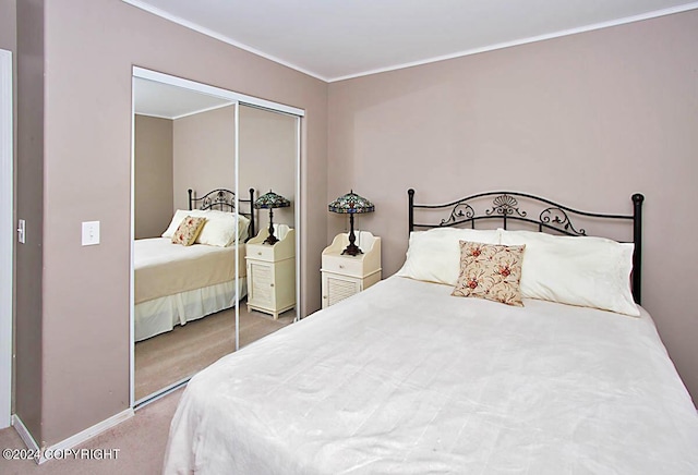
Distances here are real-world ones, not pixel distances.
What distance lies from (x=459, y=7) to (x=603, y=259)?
1704 millimetres

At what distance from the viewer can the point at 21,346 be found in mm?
2135

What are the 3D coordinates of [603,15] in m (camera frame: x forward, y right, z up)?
(2.39, 1.58, 1.38)

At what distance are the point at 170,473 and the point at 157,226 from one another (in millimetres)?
1519

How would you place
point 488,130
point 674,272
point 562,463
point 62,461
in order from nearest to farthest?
point 562,463 → point 62,461 → point 674,272 → point 488,130

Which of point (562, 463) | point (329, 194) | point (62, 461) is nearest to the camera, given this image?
point (562, 463)

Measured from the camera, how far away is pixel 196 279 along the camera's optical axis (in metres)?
2.78

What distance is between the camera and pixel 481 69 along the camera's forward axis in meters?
2.95

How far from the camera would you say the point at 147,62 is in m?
2.27

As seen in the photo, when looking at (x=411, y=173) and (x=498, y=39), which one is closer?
(x=498, y=39)

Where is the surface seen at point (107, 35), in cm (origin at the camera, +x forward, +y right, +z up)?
(207, -130, 109)

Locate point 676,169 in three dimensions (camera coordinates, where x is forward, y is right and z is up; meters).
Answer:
(2.35, 2.00, 0.42)

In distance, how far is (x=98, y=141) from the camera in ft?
6.74

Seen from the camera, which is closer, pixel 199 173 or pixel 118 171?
pixel 118 171

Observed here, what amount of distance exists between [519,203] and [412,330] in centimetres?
157

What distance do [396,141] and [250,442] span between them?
9.15ft

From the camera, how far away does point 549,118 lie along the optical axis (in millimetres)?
2721

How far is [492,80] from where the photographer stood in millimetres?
2914

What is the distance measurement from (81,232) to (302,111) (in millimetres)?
2110

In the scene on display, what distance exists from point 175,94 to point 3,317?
1.63m

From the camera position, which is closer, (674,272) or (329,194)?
(674,272)

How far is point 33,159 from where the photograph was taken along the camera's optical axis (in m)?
1.95

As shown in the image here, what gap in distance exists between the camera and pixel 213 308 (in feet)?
9.55
